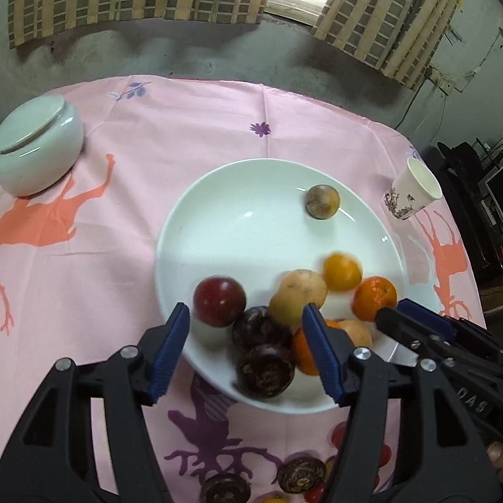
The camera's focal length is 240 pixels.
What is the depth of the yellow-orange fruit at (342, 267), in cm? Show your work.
Real size ≈ 3.9 cm
Endpoints: (342, 252), (342, 292)
Size in the image = 292 - 252 = 40 px
Distance = focal length × real size / size in the image = 240 × 3.9 / 40 = 23.4 cm
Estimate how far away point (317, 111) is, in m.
0.391
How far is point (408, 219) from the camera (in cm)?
31.9
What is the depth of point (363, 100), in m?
0.785
